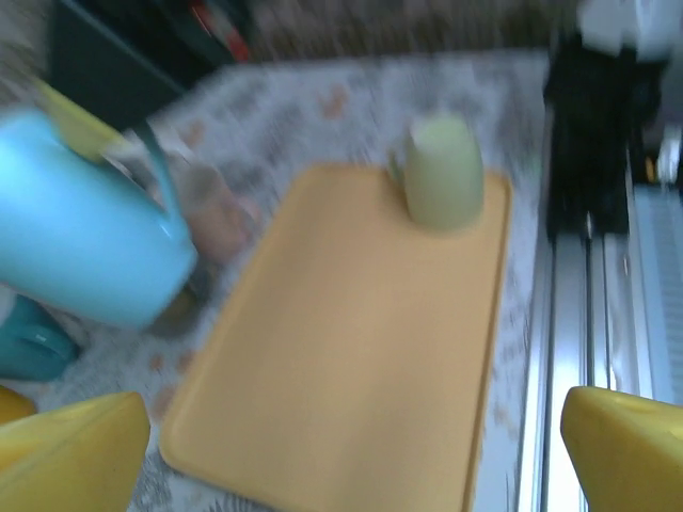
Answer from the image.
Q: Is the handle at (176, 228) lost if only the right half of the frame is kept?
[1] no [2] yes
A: [2] yes
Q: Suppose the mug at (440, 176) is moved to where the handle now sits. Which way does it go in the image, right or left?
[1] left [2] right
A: [1] left
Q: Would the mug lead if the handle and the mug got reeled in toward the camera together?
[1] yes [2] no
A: [2] no
